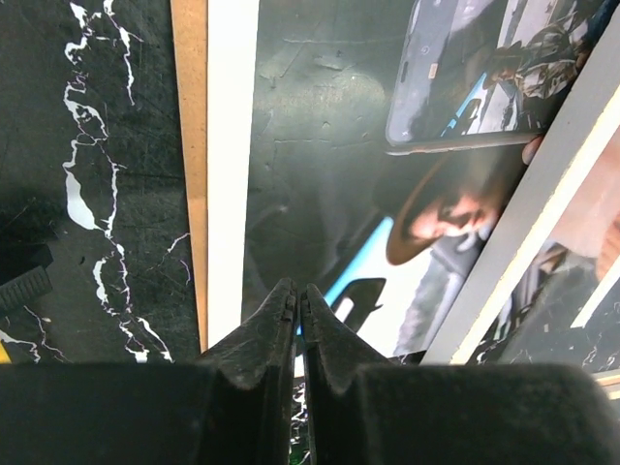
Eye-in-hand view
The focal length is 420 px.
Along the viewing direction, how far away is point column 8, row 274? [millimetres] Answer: Estimated at 143 mm.
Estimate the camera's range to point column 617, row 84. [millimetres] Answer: Close to 181 mm.
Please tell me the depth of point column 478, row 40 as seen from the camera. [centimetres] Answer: 17 cm.
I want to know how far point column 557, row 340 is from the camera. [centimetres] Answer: 35 cm from the camera.
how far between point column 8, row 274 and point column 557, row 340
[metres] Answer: Around 0.38 m, point to point.
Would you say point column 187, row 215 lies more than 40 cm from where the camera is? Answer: no
